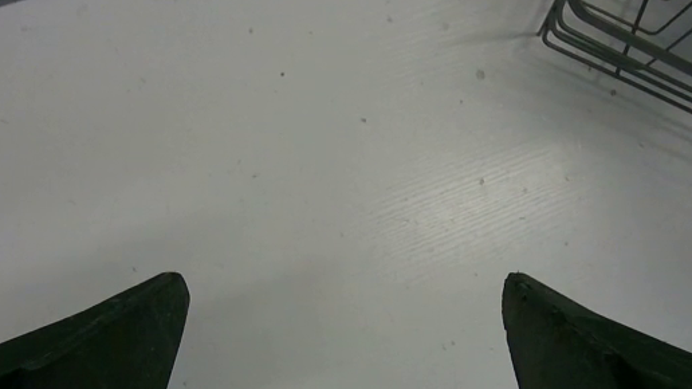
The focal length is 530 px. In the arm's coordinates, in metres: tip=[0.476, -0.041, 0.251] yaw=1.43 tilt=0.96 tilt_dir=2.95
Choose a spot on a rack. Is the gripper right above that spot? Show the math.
Rack: pixel (636, 18)
Where the gripper would land: (332, 271)
Error right in the image ≈ 0.239 m
Error up in the image ≈ 0.194 m
Image right, in the arm's axes = (cos(yaw), sin(yaw)) = (cos(1.43), sin(1.43)) = (0.140, 0.990)
Image up, in the arm's axes = (-sin(yaw), cos(yaw)) = (-0.990, 0.140)
Move = error right × image right + error up × image up = 0.239 × (0.140, 0.990) + 0.194 × (-0.990, 0.140) = (-0.159, 0.264) m
Goal = tip + move = (0.476, -0.041) + (-0.159, 0.264) = (0.317, 0.223) m
Distance to move = √((-0.159)² + 0.264²) = 0.308 m
Lined up (within 0.02 m)? 0.308 ≥ 0.02, so no
